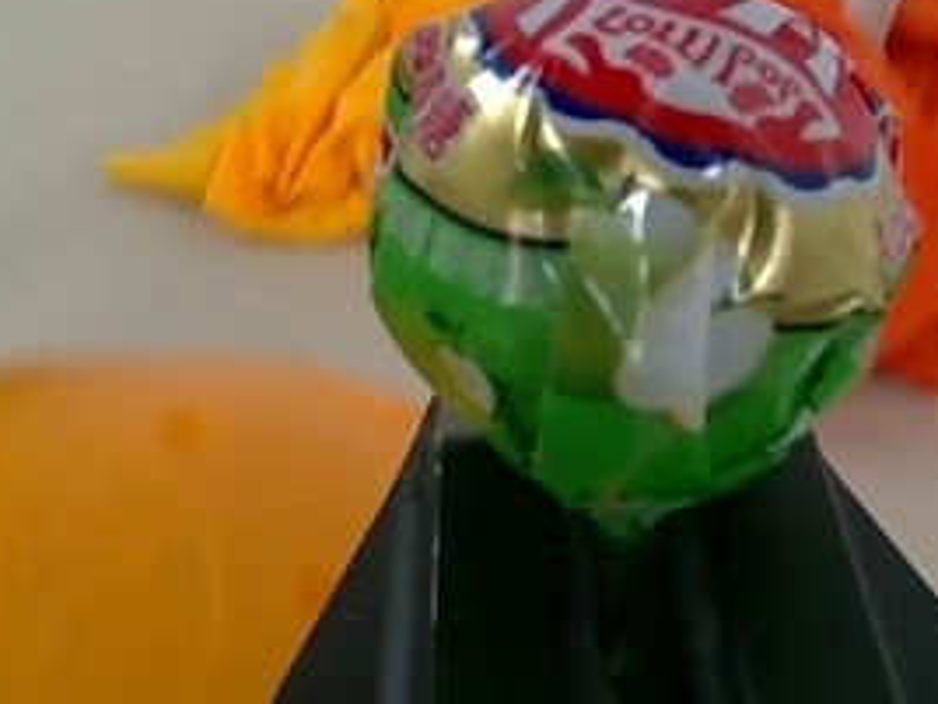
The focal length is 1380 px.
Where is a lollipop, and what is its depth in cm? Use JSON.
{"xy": [649, 229], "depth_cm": 6.2}
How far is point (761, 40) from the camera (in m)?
0.070
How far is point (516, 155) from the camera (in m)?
0.064
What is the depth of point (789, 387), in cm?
6.6
